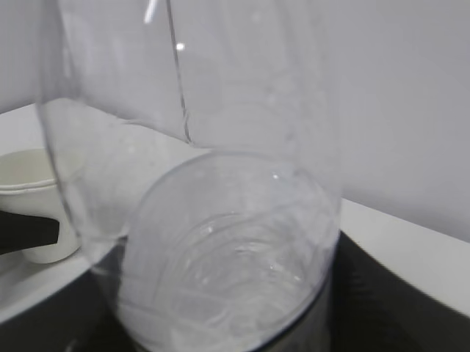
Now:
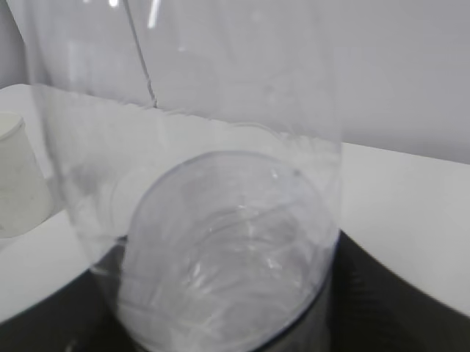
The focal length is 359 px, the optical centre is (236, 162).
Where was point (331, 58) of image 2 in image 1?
[359, 131]
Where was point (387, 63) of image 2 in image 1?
[411, 145]
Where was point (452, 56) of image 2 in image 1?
out of view
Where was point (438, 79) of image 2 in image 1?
[457, 168]
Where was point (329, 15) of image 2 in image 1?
[361, 95]
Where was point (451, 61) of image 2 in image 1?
out of view
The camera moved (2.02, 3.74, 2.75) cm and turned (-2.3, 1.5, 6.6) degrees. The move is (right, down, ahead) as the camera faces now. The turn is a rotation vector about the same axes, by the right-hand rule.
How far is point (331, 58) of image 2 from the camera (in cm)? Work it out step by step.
Match in image 1: (359, 131)
Lens distortion: small
Without the rotation = (359, 131) rotated by (2.3, -1.5, -6.6) degrees = (344, 103)
Shift in y = 103 - 58 = 45 px
Pixels from centre = 103 - 162 = -59 px
Depth = (focal length · move down - pixels from centre · move ahead) / shift = (359 · 3.74 - (-59) · 2.75) / 45 = (1342.66 - (-162.25)) / 45 = 1504.91 / 45 = 33.4 cm
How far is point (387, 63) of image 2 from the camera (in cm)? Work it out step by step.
Match in image 1: (411, 145)
Lens distortion: small
Without the rotation = (411, 145) rotated by (2.3, -1.5, -6.6) degrees = (396, 112)
Shift in y = 112 - 63 = 49 px
Pixels from centre = 112 - 162 = -50 px
Depth = (focal length · move down - pixels from centre · move ahead) / shift = (359 · 3.74 - (-50) · 2.75) / 49 = (1342.66 - (-137.5)) / 49 = 1480.16 / 49 = 30.2 cm
